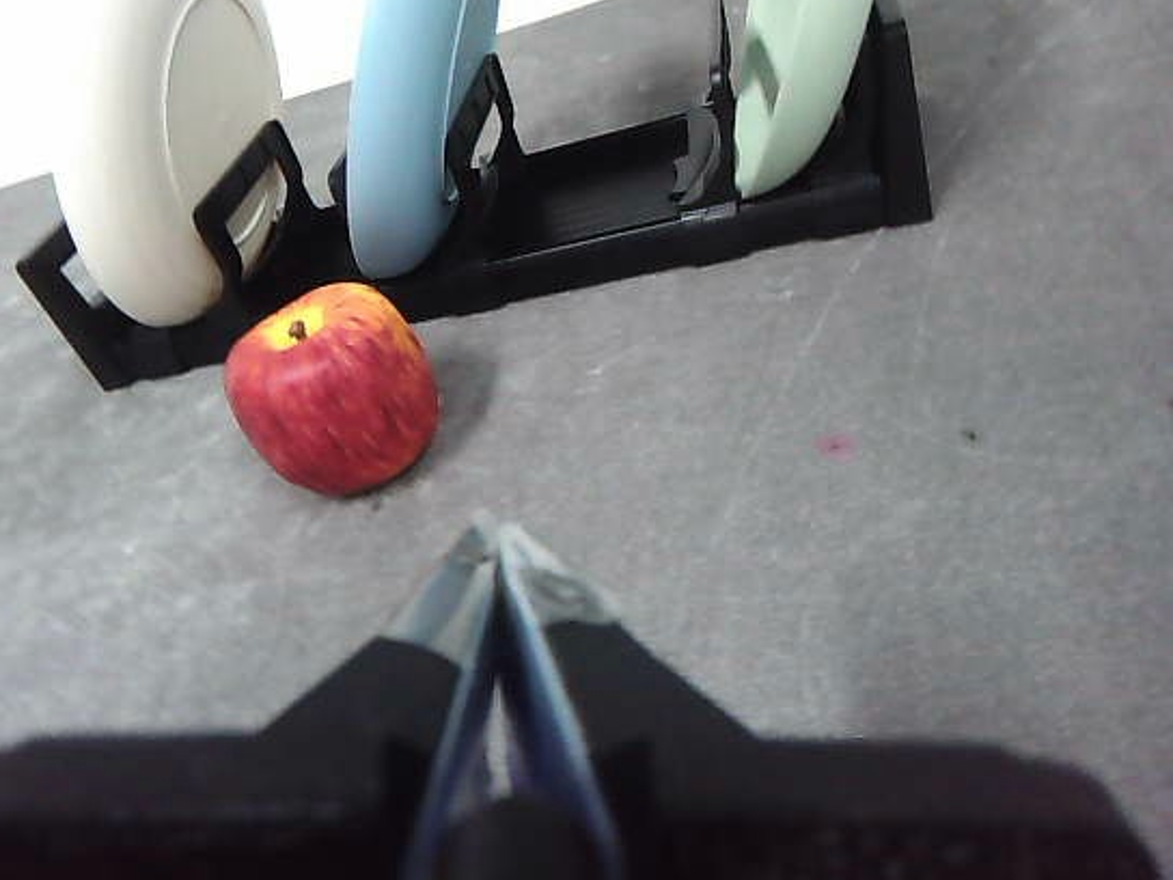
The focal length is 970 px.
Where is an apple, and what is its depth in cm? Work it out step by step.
Location: (333, 389)
Edge pixels: (281, 311), (393, 479)
Span in pixels = sqrt((393 - 281)**2 + (479 - 311)**2) = 202 px
Real span ~ 7.4 cm
Distance from the camera = focal length * real span / span in pixels = 970 * 7.4 / 202 = 35.5 cm
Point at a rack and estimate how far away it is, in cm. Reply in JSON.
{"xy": [589, 201], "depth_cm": 47.0}
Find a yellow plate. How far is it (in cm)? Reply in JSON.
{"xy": [180, 113], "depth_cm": 41.8}
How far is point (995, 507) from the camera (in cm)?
25.8
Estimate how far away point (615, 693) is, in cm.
8.6
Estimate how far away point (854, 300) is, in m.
0.347
